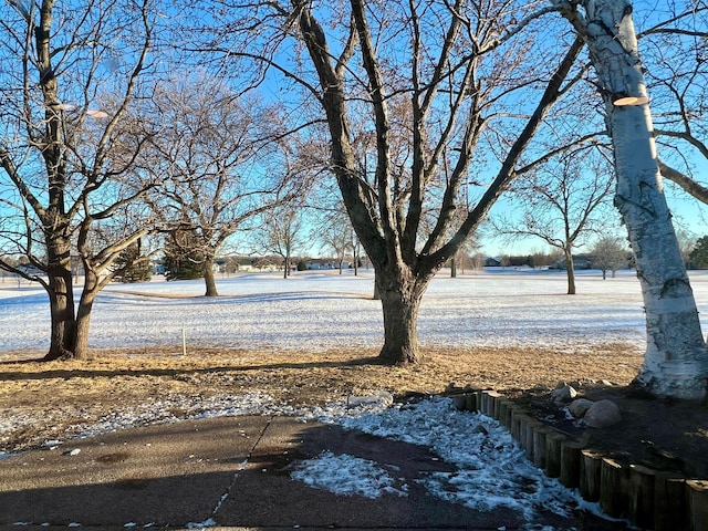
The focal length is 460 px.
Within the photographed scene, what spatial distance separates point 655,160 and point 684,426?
2498mm

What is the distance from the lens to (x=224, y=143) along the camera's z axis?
9406mm

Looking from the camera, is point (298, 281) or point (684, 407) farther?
point (298, 281)

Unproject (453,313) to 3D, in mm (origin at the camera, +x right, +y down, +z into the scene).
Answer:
(4321, 2100, 19969)

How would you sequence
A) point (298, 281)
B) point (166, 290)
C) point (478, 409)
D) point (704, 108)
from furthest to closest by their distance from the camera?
1. point (298, 281)
2. point (166, 290)
3. point (704, 108)
4. point (478, 409)

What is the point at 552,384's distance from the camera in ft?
23.2

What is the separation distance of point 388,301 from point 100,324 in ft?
48.8

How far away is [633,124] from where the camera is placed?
15.0 ft

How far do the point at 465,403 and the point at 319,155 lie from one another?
6.26 metres

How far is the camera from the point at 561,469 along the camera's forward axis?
3.64 metres

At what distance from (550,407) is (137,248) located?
9.68 metres

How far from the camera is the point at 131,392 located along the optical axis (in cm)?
699

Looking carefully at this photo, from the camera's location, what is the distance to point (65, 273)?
9617mm

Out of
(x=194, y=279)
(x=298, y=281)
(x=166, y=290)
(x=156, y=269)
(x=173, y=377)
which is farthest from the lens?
(x=156, y=269)

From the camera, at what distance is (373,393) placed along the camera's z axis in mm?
6543

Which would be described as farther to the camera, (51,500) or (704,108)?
(704,108)

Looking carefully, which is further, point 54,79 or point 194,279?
point 194,279

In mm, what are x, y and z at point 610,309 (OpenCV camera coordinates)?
(11219, 1914, 20047)

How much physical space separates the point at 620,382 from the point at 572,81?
5.12m

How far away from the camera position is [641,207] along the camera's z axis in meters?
4.51

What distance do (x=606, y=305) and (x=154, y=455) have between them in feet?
71.3

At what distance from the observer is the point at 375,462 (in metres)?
4.13

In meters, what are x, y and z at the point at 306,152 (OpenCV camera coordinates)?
(-1.01, -2.45, 9.88)
